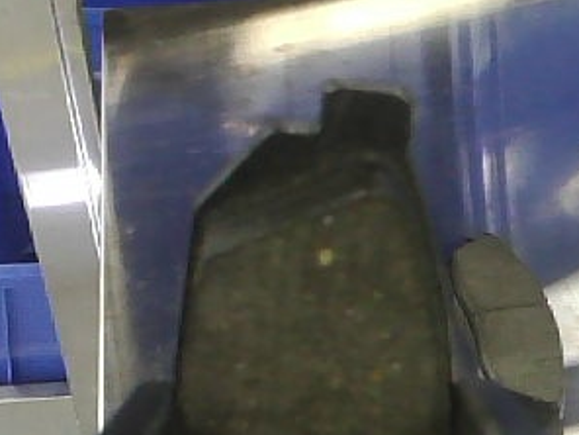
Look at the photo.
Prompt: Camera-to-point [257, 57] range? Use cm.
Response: 59.5 centimetres.

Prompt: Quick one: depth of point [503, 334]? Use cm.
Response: 40.0 centimetres.

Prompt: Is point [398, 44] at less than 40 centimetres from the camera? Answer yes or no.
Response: No.

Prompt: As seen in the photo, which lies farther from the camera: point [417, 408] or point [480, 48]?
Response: Point [480, 48].

